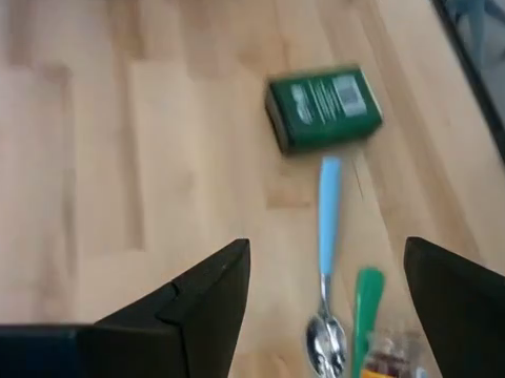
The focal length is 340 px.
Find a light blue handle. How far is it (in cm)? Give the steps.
Pixel: (329, 179)
Edges: (323, 274), (331, 157)
Size in pixels = √((331 - 323)² + (274 - 157)²) = 117 px
Physical size ≈ 8.9 cm
Depth = focal length × physical size / size in pixels = 340 × 8.9 / 117 = 25.9 cm
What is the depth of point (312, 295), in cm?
24.2
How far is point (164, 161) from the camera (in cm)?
25.3
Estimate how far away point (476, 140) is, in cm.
32.3
